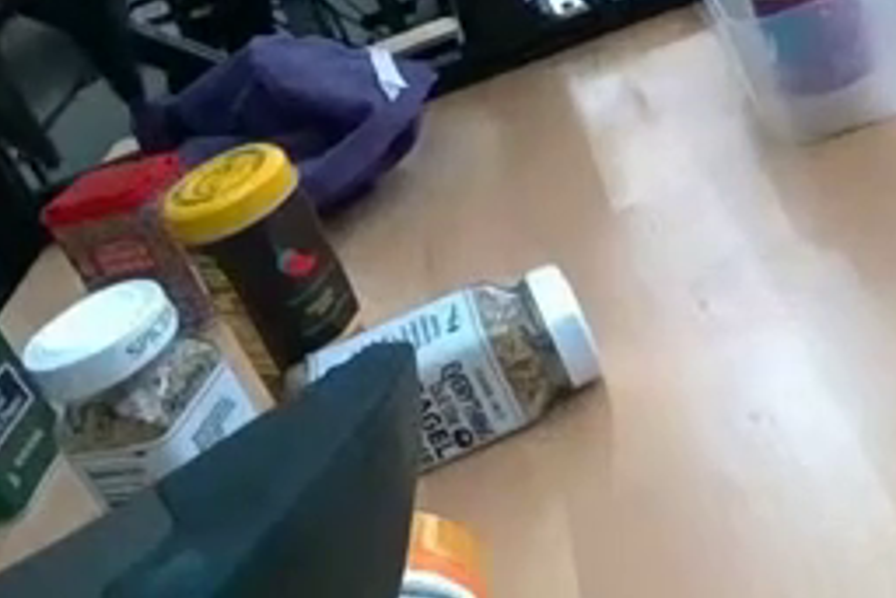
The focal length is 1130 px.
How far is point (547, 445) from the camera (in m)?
0.400
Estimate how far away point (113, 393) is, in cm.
34.1
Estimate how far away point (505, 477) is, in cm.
39.3
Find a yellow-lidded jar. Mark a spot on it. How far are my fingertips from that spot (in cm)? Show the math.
Where the fingertips would meet: at (688, 381), depth ~ 10.9 cm
Yellow-lidded jar: at (239, 211), depth ~ 40.6 cm
Ahead = object depth - fingertip depth = 40.6 - 10.9 = 29.7 cm
Right of the fingertips ~ -13.3 cm
Down from the fingertips ~ -1.0 cm
Total distance = sqrt(ahead**2 + right**2 + down**2) = sqrt(29.7**2 + (-13.3)**2 + (-1.0)**2) = 32.6 cm
